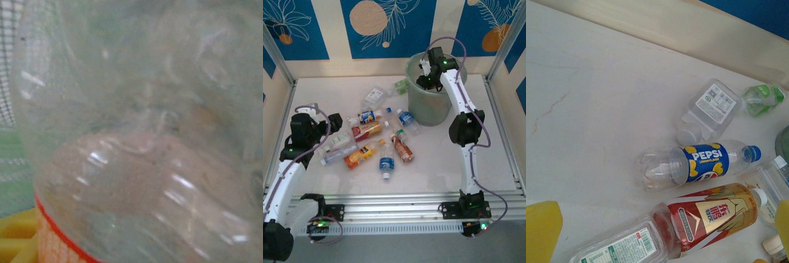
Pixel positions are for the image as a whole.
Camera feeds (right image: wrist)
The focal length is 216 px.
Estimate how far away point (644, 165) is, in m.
0.29
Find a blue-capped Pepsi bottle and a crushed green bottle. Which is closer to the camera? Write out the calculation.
Blue-capped Pepsi bottle: at (700, 164), depth: about 31.3 cm
Crushed green bottle: at (763, 98), depth: about 48.3 cm
Depths: 31.3 < 48.3
Closer to the camera: blue-capped Pepsi bottle
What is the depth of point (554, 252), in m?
0.24
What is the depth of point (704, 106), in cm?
39.2
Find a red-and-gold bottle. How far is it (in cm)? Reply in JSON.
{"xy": [708, 216], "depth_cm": 26.4}
